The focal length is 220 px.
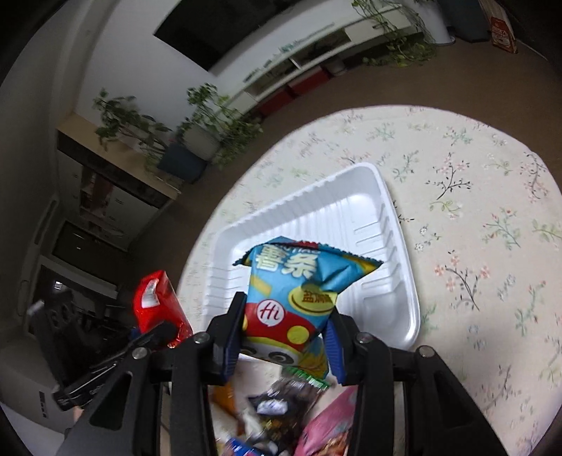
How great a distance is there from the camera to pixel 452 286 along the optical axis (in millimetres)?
112

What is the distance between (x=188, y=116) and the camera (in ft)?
5.718

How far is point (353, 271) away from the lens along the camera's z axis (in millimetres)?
90

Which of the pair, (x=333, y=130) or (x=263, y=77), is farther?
(x=263, y=77)

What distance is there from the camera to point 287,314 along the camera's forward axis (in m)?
0.089

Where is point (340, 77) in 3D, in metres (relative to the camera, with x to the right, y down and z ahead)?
(0.452, -1.303, 1.270)

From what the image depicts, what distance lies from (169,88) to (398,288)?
2.319 meters

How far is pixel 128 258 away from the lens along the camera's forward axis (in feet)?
11.523

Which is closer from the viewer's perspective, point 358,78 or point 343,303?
point 343,303

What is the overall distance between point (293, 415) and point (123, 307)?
376.5cm

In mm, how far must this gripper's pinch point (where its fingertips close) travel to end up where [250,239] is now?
190

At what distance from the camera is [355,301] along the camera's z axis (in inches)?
6.61

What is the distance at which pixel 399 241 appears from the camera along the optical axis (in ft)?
0.462

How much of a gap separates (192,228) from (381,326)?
1.851 meters

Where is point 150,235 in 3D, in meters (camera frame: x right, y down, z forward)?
(-1.967, -0.129, 2.786)

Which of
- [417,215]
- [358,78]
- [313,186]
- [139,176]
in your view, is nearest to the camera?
[417,215]

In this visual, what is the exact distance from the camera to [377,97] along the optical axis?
0.930 m

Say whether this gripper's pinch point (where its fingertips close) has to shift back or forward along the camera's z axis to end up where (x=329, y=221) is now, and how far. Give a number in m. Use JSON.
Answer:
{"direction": "forward", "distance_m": 0.101}

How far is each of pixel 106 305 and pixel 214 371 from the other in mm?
4106

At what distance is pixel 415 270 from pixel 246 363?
0.216 m

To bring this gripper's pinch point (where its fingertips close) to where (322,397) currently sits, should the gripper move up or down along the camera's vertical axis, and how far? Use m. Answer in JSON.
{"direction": "down", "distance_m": 0.094}

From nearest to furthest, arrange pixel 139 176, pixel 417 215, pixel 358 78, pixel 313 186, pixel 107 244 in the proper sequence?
pixel 417 215 → pixel 313 186 → pixel 358 78 → pixel 139 176 → pixel 107 244

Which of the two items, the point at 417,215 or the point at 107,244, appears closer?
the point at 417,215

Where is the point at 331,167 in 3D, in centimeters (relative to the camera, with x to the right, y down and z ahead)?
(6.1, -9.6, 25.2)

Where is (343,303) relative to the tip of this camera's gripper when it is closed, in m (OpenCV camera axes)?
(0.051, 0.015, 0.046)

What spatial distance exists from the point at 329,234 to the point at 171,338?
0.207m

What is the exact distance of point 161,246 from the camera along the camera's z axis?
7.357 ft
